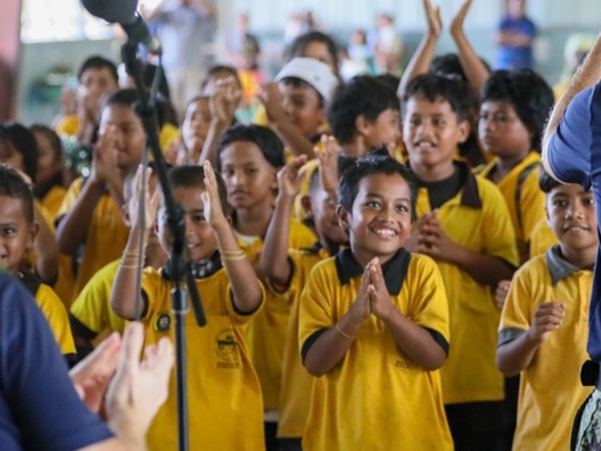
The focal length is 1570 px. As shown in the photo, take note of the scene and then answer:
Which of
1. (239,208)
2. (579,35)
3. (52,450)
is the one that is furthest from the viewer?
(579,35)

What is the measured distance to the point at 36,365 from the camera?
207cm

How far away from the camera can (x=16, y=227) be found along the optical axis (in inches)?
172

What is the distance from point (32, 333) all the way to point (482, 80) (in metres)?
4.79

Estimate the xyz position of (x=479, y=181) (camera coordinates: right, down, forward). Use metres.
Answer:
(0.59, -0.15, 5.16)

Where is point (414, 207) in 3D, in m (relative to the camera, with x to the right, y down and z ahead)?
(0.36, -0.06, 4.89)

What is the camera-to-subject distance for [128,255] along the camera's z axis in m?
4.17

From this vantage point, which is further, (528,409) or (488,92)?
(488,92)

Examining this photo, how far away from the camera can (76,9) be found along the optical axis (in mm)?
17094

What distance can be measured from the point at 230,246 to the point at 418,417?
0.67 m

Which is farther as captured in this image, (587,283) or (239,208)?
(239,208)

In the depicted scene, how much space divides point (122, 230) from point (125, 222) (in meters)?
0.13

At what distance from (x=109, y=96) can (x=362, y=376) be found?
2232 mm

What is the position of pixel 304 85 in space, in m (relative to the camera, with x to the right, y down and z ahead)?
(0.02, -0.62, 6.95)

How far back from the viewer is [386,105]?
5.57 metres

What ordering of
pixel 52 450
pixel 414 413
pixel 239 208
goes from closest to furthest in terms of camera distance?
1. pixel 52 450
2. pixel 414 413
3. pixel 239 208

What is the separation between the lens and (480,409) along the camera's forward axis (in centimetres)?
489

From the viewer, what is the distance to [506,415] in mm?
5029

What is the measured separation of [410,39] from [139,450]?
17.3m

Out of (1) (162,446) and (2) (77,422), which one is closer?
(2) (77,422)

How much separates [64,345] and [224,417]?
48 cm

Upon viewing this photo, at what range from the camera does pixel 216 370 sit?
4.33m

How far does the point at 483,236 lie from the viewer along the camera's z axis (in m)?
5.02
